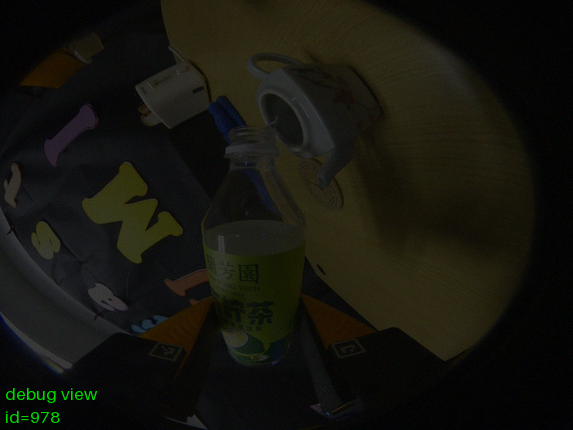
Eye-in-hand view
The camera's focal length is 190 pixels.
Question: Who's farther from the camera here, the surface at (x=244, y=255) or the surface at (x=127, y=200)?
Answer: the surface at (x=127, y=200)

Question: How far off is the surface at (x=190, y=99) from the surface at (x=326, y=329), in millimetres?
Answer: 587 mm

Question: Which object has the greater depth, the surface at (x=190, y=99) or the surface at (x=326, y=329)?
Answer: the surface at (x=190, y=99)

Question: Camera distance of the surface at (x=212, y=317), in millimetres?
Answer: 104 mm

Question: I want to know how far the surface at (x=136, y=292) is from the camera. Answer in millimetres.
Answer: 658 mm

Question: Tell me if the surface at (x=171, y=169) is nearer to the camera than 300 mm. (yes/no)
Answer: no

